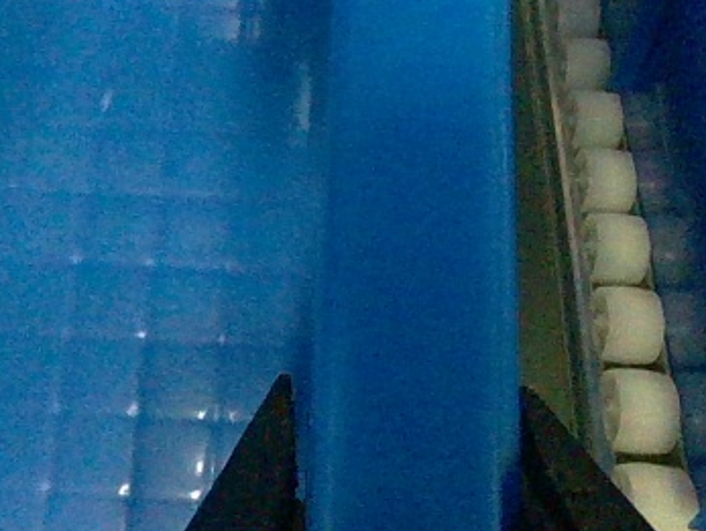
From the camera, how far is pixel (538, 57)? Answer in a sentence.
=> In camera coordinates, pixel (538, 57) has a depth of 0.330 meters.
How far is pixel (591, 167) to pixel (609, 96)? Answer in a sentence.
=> The Euclidean distance from pixel (591, 167) to pixel (609, 96) measures 0.079 meters.
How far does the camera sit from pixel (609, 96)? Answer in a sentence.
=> Relative to the camera, pixel (609, 96) sits at a depth of 0.408 meters.
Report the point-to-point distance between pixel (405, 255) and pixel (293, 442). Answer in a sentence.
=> The distance of pixel (405, 255) from pixel (293, 442) is about 0.022 meters.
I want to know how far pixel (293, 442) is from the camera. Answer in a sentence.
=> The camera is separated from pixel (293, 442) by 0.082 meters.
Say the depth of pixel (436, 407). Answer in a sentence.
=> The camera sees pixel (436, 407) at a depth of 0.075 meters.
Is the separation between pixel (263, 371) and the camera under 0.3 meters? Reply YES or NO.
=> YES
